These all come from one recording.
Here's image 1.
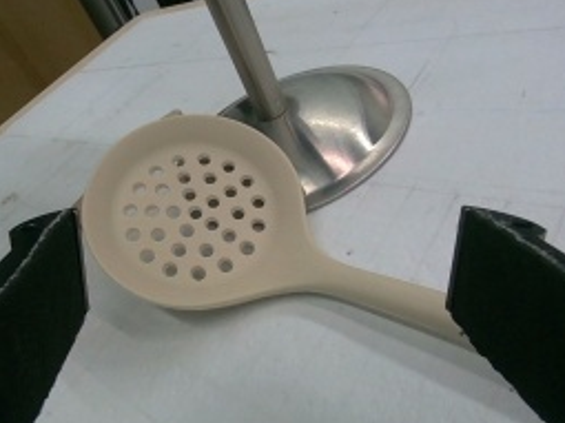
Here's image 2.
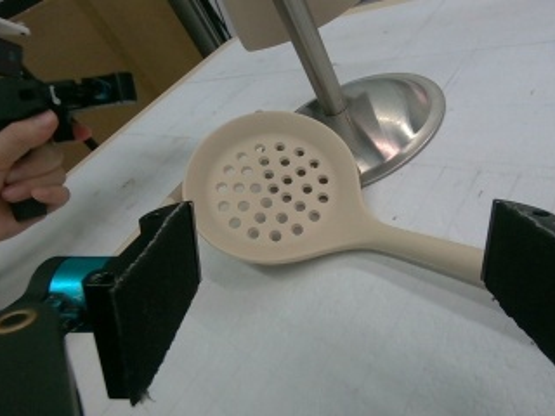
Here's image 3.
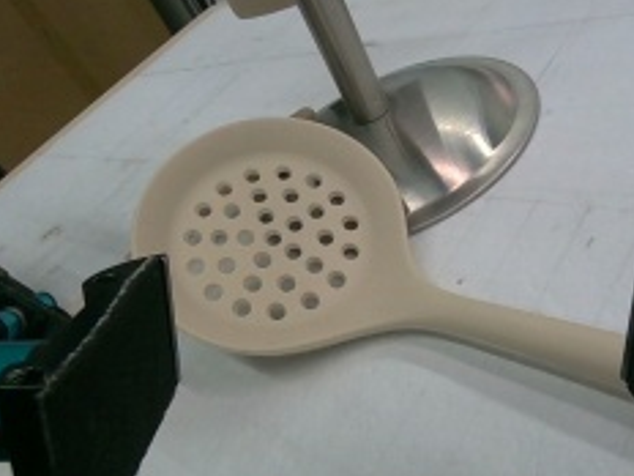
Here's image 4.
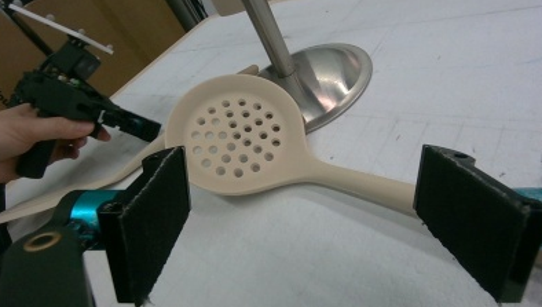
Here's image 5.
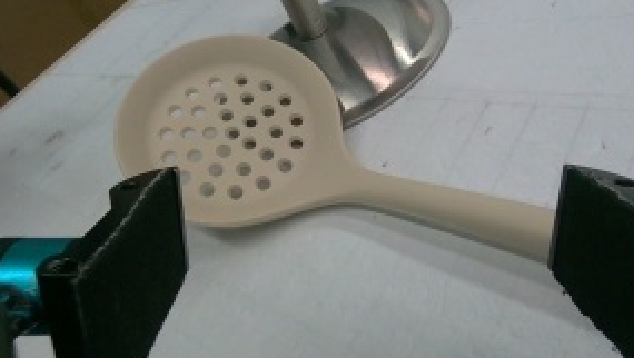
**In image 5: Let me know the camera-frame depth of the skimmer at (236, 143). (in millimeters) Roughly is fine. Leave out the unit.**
224

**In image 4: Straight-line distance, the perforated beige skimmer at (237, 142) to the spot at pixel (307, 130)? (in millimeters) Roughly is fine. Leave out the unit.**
54

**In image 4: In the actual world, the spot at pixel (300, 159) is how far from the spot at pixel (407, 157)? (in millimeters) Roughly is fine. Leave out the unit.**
66

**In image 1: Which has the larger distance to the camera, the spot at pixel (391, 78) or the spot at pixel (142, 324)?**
spot at pixel (391, 78)

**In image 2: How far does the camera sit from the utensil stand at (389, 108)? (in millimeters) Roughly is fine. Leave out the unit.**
253

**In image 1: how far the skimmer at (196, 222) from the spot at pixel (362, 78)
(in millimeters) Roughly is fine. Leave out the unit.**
138

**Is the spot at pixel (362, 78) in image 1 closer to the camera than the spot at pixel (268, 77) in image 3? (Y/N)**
Y.

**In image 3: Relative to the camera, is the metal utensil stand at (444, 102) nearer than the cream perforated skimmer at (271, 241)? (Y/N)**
N.

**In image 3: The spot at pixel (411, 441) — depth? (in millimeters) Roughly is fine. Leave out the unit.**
166

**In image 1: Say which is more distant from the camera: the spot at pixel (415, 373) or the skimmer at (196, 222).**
skimmer at (196, 222)

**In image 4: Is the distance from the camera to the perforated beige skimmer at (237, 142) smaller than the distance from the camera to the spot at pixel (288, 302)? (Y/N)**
N.

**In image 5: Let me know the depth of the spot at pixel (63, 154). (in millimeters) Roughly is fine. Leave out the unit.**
364

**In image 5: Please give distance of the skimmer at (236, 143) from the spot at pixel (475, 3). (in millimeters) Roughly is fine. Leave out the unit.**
150

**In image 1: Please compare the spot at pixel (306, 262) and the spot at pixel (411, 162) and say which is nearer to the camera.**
spot at pixel (306, 262)

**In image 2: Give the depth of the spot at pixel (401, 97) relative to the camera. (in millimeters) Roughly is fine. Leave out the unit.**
257

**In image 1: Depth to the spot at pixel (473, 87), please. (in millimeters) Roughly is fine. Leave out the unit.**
262

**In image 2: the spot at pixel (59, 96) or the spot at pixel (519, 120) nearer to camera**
spot at pixel (519, 120)

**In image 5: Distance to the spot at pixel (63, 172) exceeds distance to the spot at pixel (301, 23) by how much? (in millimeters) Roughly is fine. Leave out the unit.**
75

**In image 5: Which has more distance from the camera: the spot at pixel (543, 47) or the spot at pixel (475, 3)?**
spot at pixel (475, 3)

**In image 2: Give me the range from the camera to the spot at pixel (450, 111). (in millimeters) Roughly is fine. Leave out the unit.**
238

